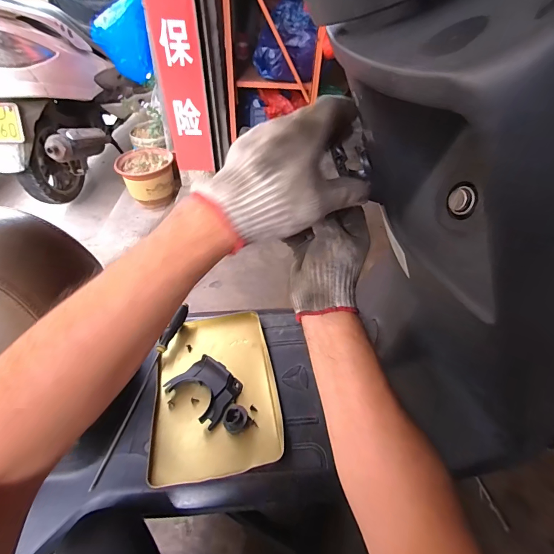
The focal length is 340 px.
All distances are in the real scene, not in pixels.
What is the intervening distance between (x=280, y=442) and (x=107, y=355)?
389mm

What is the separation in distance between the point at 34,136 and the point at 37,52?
38.0 cm

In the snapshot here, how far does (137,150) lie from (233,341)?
1.554 metres

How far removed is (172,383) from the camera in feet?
2.026

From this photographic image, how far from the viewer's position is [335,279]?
31.2cm

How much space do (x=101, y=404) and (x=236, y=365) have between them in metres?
0.408

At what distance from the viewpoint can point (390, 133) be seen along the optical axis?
255 millimetres

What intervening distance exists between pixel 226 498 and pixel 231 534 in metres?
0.385

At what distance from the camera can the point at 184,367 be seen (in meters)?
0.644

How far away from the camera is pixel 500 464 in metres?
0.364

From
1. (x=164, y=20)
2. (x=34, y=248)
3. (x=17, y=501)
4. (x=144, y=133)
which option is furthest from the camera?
(x=144, y=133)

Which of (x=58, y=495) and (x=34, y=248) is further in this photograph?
(x=58, y=495)

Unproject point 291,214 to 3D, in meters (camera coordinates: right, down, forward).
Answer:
(0.010, -0.046, 0.249)

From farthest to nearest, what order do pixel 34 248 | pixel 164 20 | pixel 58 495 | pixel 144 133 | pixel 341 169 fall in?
pixel 144 133
pixel 164 20
pixel 58 495
pixel 34 248
pixel 341 169

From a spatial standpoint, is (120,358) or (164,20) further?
(164,20)

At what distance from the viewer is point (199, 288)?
1.357 metres

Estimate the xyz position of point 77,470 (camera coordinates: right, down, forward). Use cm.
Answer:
(-31.1, 30.2, 52.6)

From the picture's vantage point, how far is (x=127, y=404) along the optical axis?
588 millimetres

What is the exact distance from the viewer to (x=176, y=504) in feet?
1.696

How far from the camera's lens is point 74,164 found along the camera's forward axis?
1860 millimetres

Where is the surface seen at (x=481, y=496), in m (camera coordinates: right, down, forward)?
(0.526, 0.567, 0.870)

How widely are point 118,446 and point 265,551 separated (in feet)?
1.522

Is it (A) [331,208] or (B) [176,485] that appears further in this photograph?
(B) [176,485]
